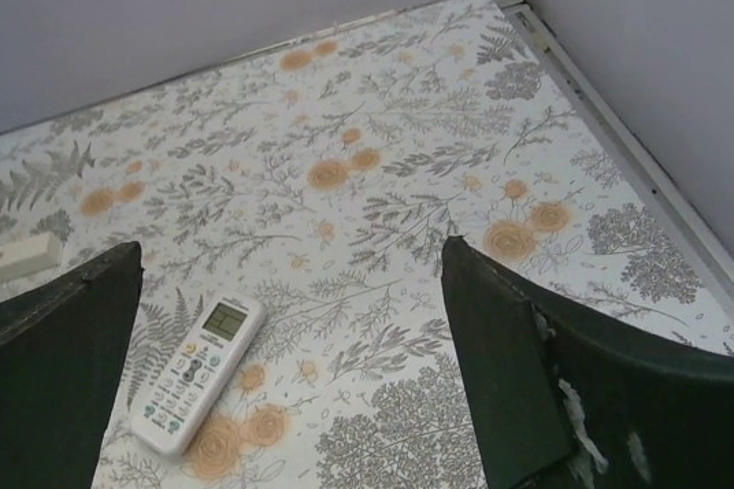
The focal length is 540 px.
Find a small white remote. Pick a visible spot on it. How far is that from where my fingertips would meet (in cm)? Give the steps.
Where the fingertips would meet: at (291, 256), depth ≈ 14.9 cm
Small white remote: at (173, 406), depth ≈ 39.8 cm
Ahead = object depth − fingertip depth = 39.8 − 14.9 = 24.9 cm
Right of the fingertips ≈ -9.0 cm
Down from the fingertips ≈ 14.4 cm
Straight-line distance = √(ahead² + right² + down²) = √(24.9² + (-9.0)² + 14.4²) = 30.1 cm
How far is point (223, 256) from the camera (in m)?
0.504
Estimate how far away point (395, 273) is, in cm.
44.9
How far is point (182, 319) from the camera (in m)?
0.471
